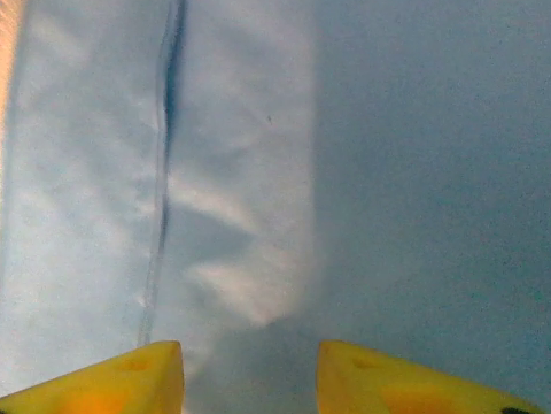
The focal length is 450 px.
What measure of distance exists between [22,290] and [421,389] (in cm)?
11.3

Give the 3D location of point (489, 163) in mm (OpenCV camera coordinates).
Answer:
(41, -8, 90)

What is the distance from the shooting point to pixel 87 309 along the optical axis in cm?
12.2

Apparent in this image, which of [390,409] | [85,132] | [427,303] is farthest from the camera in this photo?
[85,132]

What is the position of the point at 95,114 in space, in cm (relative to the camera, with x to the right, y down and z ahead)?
(-4.8, -2.5, 11.6)

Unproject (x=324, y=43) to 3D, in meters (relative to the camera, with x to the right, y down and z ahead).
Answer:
(0.011, -0.036, 0.098)

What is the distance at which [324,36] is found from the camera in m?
0.098

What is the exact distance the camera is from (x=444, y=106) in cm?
9.2

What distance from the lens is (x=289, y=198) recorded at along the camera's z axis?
10.2cm

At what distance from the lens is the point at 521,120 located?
87 millimetres

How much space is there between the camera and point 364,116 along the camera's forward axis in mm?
97

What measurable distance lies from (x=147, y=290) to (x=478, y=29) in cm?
9.5

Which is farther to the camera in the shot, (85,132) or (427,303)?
(85,132)

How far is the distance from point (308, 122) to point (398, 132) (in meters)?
0.019

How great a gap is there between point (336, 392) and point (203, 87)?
72 millimetres

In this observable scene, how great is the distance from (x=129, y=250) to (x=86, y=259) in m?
0.015

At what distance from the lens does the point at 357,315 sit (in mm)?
99

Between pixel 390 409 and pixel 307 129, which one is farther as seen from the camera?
pixel 307 129

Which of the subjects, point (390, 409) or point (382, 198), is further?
point (382, 198)

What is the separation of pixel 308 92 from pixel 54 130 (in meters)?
0.071

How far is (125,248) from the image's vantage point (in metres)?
0.116

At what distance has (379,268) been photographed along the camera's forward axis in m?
0.098

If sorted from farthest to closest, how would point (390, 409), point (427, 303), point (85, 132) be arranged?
point (85, 132)
point (427, 303)
point (390, 409)
